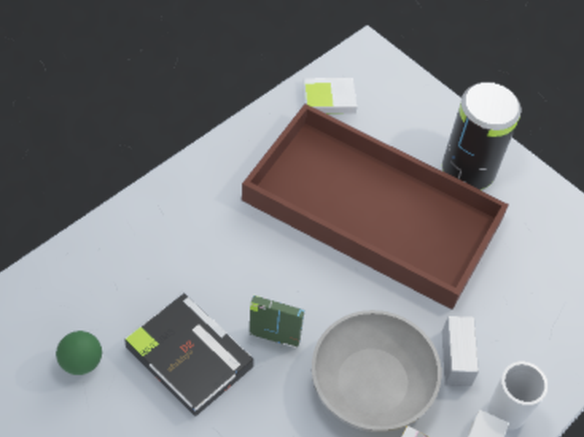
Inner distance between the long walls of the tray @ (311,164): 12.5 cm
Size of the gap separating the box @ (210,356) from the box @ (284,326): 2.2 cm
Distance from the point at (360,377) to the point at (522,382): 16.3 cm
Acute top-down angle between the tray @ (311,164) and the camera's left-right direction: 30 degrees
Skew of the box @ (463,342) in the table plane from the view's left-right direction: 88 degrees
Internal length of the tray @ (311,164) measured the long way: 25.2 cm
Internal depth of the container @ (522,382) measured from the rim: 6.8 cm
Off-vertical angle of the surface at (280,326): 0 degrees
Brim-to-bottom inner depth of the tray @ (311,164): 2.7 cm
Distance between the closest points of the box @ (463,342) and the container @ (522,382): 2.2 cm
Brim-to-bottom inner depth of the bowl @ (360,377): 3.0 cm
